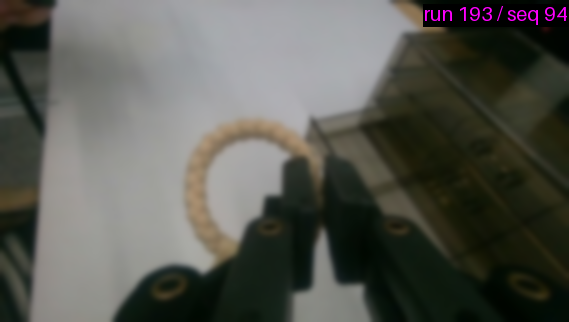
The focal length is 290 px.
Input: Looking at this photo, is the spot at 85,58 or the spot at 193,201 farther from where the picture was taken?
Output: spot at 85,58
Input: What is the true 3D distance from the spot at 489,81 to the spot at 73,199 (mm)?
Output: 371
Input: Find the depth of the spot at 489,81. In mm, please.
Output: 278
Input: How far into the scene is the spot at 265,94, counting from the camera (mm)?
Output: 313
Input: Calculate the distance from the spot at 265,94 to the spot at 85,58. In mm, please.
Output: 188
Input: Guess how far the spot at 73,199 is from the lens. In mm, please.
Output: 207
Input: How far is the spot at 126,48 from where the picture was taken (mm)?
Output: 318
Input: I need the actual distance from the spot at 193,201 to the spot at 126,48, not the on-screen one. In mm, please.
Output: 302
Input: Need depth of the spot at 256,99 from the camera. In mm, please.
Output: 306
